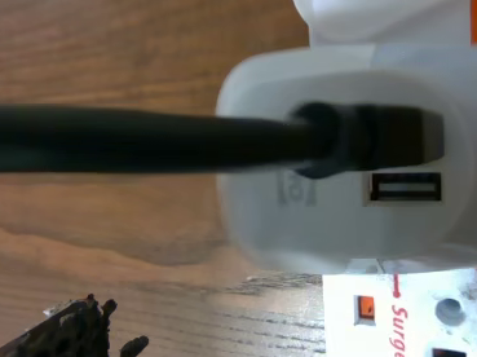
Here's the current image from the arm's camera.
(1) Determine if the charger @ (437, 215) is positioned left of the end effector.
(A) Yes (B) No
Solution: B
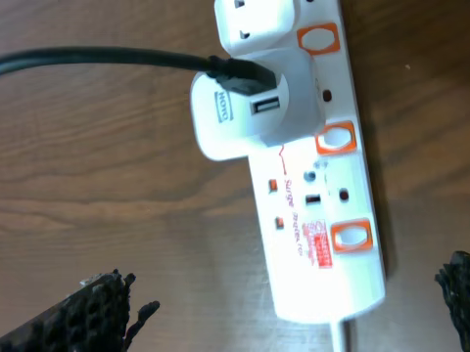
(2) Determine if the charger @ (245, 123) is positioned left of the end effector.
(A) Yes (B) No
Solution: A
